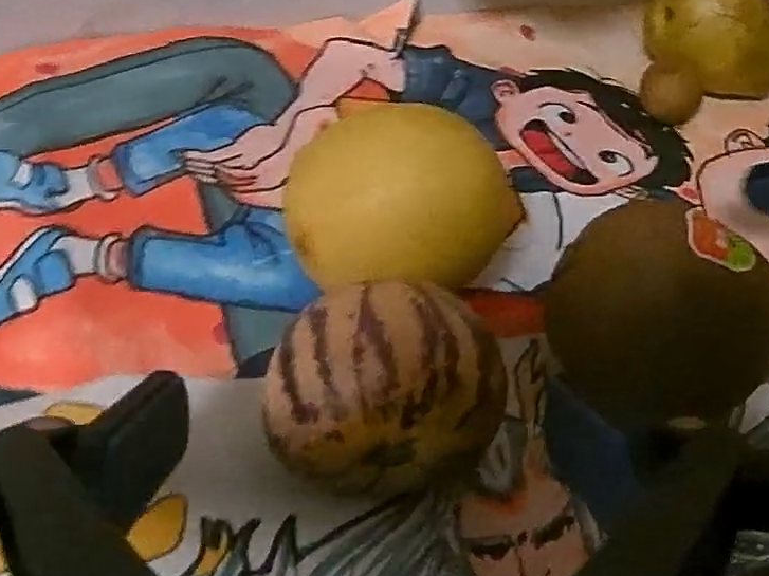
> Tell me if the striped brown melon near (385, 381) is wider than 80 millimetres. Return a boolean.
false
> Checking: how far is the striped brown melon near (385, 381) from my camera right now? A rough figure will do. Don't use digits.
one hundred forty-eight millimetres
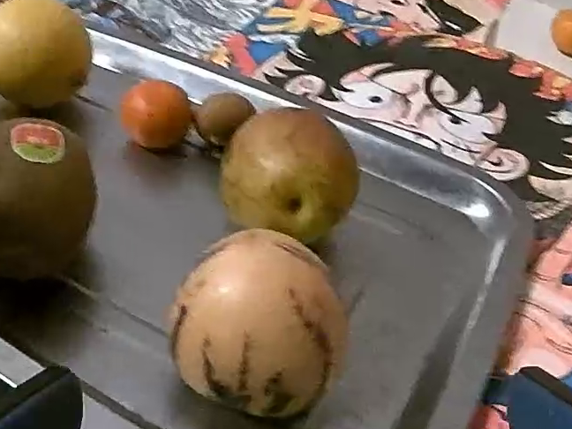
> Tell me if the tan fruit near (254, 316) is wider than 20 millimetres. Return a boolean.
true
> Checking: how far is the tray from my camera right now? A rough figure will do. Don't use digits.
two hundred sixty-eight millimetres
